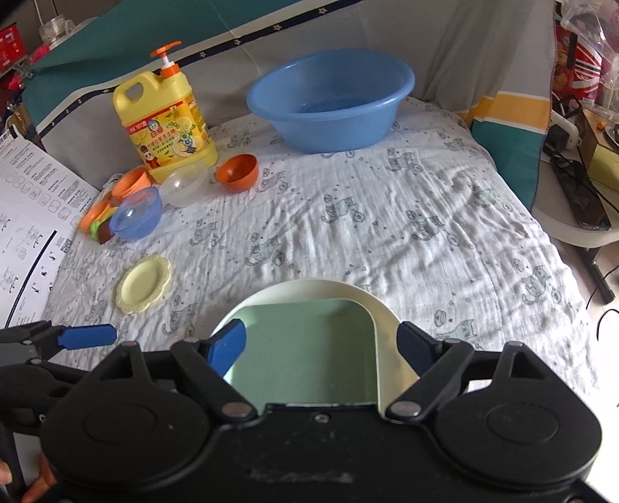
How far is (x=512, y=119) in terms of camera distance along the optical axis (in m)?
0.352

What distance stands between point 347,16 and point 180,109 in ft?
1.143

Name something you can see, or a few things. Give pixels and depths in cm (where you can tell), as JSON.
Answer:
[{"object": "printed sheet", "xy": [27, 216]}, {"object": "cream plate", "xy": [348, 288], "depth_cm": 24.9}, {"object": "green plate", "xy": [309, 339], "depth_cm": 24.0}]

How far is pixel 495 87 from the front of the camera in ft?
1.286

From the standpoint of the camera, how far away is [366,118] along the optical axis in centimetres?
35.8

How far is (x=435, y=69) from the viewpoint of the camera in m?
0.449

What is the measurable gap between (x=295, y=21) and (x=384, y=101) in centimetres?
28.1

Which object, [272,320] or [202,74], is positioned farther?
[202,74]

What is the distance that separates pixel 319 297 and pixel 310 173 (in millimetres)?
221

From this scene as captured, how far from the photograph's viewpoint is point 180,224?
40.2 centimetres

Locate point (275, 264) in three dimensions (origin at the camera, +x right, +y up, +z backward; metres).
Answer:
(-0.050, -0.011, -0.315)

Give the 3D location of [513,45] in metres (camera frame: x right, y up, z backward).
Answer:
(0.328, 0.356, -0.303)

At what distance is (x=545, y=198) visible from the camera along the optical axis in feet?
1.149

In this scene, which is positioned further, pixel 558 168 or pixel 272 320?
pixel 558 168

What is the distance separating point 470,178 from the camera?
0.339 meters

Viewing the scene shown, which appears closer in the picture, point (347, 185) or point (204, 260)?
point (204, 260)

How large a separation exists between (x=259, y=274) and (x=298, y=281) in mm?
64

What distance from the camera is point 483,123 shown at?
0.425 m
